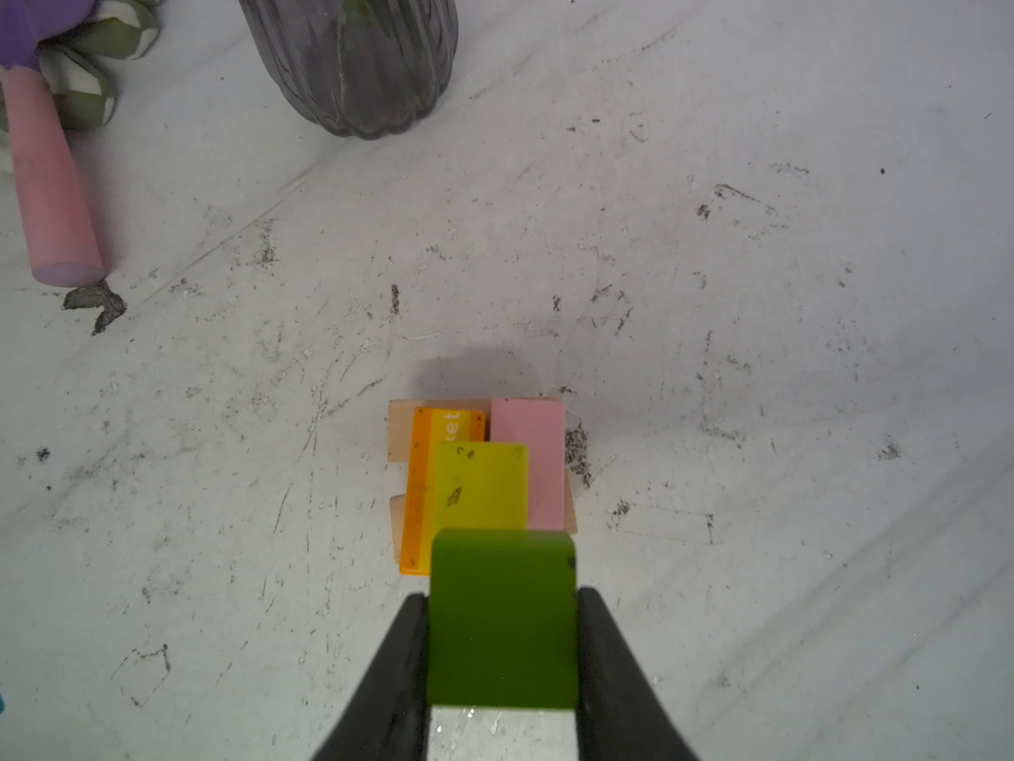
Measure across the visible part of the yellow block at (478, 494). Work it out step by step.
True span ≈ 2.9 cm
Opposite edges: (433, 494), (527, 494)
Span in the image = 527 - 433 = 94 px
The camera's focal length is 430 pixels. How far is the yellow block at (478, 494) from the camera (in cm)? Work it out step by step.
Depth = focal length · true span / span in the image = 430 · 2.9 / 94 = 13.3 cm
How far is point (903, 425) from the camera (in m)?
0.213
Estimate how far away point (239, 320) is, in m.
0.220
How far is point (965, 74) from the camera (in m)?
0.252
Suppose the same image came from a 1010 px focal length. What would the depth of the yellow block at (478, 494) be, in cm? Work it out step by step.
Depth = focal length · true span / span in the image = 1010 · 2.9 / 94 = 31.2 cm
